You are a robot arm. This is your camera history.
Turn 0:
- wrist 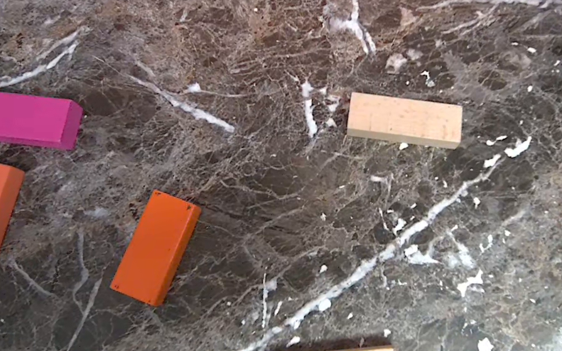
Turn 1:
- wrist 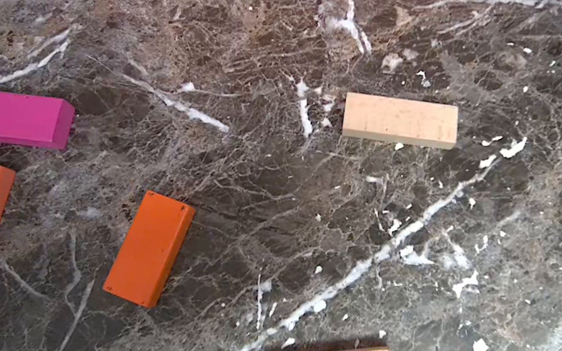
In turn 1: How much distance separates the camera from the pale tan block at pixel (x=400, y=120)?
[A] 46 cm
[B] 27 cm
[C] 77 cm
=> B
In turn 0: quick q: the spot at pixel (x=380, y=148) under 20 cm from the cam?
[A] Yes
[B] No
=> B
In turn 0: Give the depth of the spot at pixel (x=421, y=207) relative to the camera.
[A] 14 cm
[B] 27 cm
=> B
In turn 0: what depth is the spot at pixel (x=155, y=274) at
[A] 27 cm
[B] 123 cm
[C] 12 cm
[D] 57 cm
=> A
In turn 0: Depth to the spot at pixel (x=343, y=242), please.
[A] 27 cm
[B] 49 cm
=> A
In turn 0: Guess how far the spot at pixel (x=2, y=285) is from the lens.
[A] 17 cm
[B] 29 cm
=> B
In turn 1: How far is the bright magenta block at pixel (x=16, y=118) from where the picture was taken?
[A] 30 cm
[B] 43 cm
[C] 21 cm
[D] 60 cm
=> A
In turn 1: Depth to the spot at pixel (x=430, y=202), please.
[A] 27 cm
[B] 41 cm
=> A
